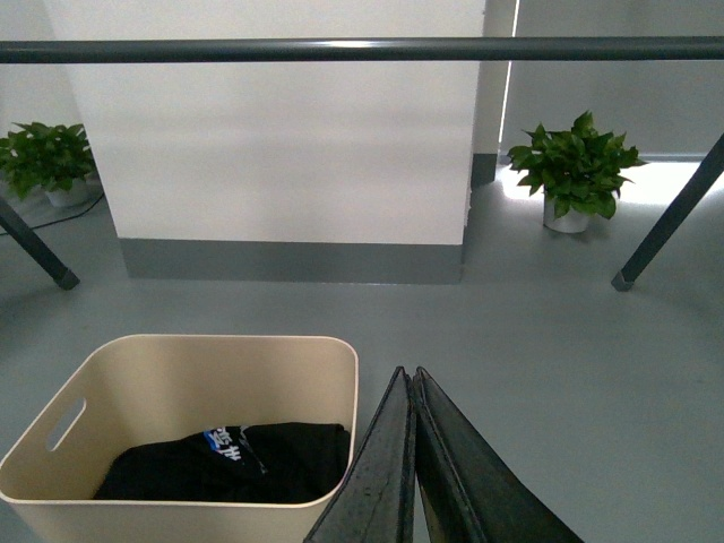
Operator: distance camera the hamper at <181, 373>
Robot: about 25.8 inches
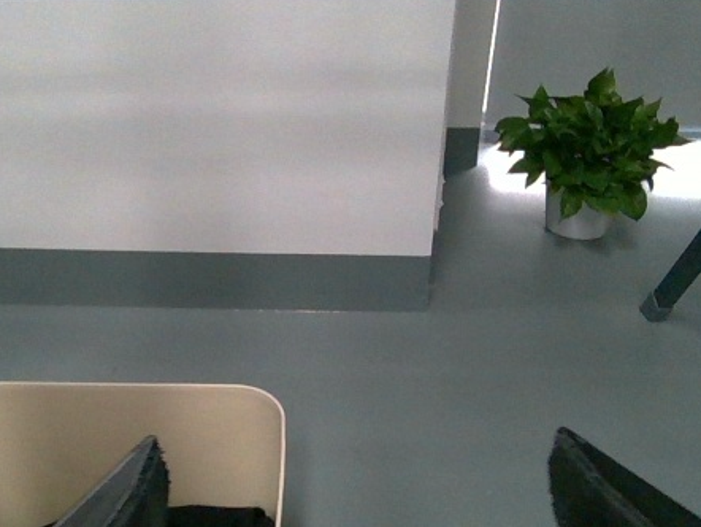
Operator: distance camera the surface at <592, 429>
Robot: about 36.7 inches
